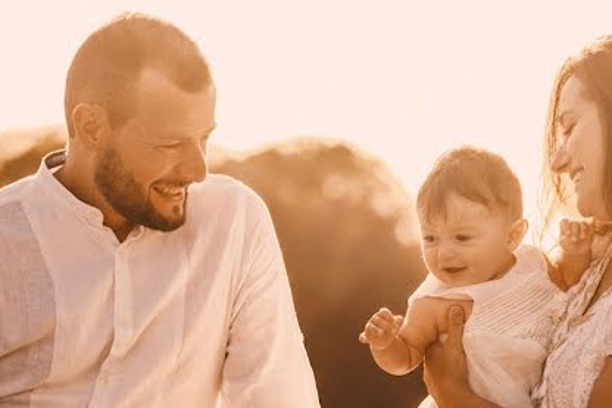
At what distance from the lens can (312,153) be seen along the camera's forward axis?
76.6 ft

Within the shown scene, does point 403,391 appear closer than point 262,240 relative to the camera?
No

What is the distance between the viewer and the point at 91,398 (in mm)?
3207

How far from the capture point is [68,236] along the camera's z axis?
10.8ft

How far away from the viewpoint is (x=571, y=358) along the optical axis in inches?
115

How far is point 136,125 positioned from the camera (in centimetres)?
326

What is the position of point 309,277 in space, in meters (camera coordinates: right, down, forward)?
(0.05, 0.95, 22.08)

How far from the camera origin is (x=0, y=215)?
3296mm

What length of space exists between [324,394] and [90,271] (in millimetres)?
19726

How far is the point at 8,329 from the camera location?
3.20m

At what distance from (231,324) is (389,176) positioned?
812 inches

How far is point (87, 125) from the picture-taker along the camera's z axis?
3.32 metres

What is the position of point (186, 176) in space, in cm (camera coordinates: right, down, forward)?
(-23, -5, 327)

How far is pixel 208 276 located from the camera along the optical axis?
3.37m

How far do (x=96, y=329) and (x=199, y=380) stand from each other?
0.26m

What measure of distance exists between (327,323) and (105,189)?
1889 cm

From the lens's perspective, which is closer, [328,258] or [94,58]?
[94,58]

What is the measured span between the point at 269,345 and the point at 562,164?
0.76 metres

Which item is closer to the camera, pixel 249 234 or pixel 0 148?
pixel 249 234

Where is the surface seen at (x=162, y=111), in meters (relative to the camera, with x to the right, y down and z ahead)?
(-0.27, -0.18, 3.26)

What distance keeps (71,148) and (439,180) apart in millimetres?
736
